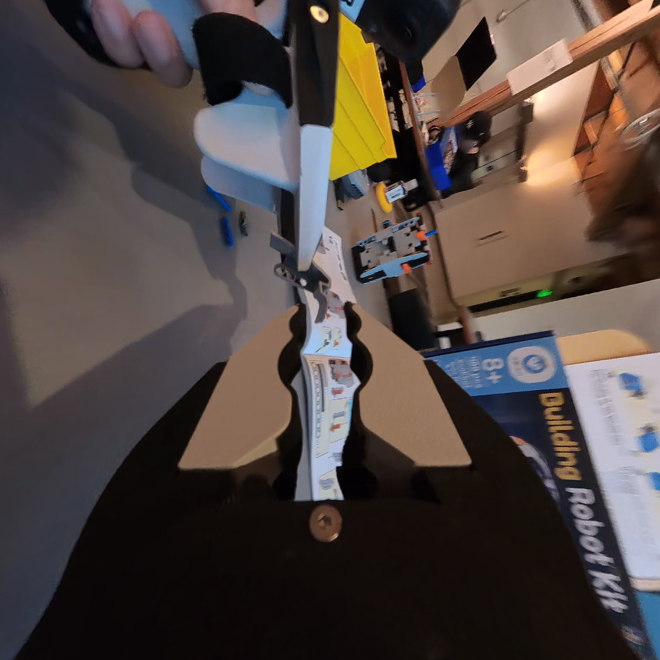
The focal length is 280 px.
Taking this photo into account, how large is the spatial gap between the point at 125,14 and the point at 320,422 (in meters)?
0.278

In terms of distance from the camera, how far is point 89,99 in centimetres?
16.1

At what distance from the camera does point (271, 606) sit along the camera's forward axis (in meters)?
0.041

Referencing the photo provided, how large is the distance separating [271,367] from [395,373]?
0.041 metres

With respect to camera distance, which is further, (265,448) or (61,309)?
(61,309)

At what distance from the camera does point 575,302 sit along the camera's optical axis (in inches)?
145.20

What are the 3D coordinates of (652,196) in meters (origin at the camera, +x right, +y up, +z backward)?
(5.197, 2.149, -4.456)

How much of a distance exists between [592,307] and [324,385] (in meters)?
4.772

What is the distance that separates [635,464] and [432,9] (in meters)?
0.553

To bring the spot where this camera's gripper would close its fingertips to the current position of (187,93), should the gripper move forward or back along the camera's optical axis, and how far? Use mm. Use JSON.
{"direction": "forward", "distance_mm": 72}

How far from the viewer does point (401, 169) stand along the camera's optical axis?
7.363 feet

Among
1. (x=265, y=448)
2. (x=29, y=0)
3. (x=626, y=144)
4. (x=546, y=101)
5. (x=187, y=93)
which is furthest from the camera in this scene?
(x=546, y=101)

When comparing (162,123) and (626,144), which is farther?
(626,144)

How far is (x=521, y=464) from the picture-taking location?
6.3cm

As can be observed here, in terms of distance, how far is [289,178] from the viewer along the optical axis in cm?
13.0

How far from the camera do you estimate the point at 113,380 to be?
5.54 inches

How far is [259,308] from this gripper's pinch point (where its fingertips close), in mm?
105

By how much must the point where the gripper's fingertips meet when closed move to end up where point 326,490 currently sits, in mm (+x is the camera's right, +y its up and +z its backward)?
(-2, -164, -106)

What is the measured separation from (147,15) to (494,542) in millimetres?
207

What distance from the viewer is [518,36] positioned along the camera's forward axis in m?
4.601

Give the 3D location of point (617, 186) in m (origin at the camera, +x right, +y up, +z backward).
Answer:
(4.397, 2.187, -4.229)

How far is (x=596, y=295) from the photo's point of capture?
3587 millimetres

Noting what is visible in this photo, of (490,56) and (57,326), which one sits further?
(490,56)

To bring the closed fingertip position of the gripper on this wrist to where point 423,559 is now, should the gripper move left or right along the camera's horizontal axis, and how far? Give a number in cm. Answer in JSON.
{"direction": "right", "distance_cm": 1.7}

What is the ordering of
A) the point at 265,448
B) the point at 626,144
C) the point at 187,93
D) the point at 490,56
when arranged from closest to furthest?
the point at 265,448 < the point at 187,93 < the point at 490,56 < the point at 626,144

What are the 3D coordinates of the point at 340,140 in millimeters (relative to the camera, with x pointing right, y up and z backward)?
(14, 244, -356)

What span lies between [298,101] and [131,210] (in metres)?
0.120
